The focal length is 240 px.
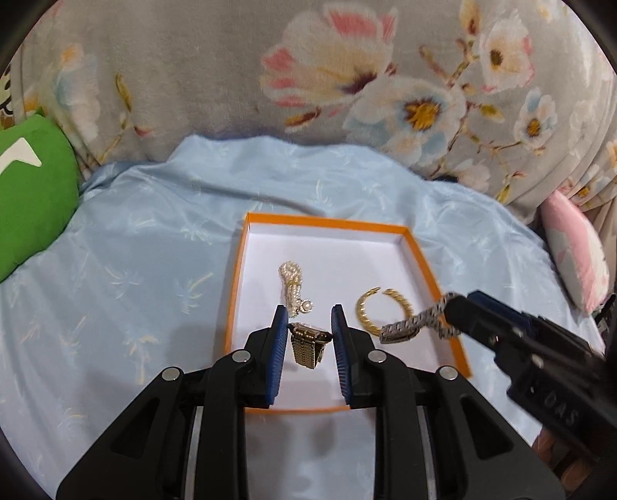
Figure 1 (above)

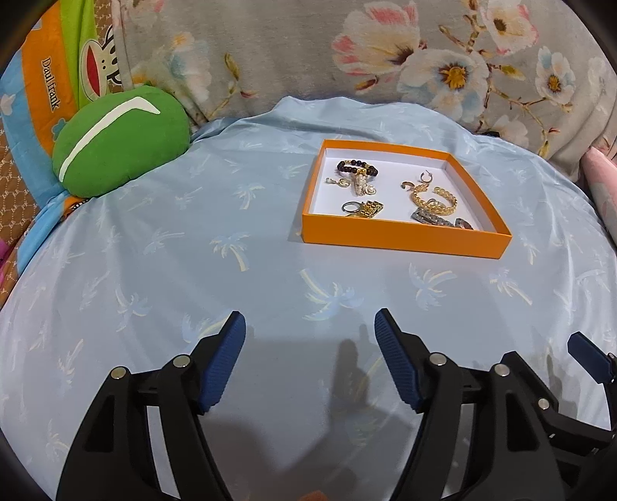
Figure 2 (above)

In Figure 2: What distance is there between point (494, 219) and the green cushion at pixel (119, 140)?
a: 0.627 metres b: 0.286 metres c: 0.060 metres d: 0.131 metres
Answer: a
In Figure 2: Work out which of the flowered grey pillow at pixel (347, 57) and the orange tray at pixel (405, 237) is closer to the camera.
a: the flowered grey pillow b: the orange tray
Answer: b
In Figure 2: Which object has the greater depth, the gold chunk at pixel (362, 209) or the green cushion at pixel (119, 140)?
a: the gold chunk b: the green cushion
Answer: b
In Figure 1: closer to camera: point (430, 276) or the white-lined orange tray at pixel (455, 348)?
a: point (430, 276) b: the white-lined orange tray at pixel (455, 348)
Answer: b
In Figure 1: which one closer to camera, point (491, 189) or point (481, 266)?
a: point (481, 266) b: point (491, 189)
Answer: a
